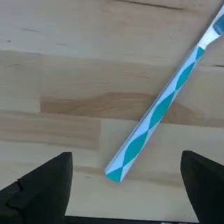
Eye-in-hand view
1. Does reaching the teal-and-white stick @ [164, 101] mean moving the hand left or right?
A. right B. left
A
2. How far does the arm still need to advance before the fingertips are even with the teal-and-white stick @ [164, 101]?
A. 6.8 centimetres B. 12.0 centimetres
A
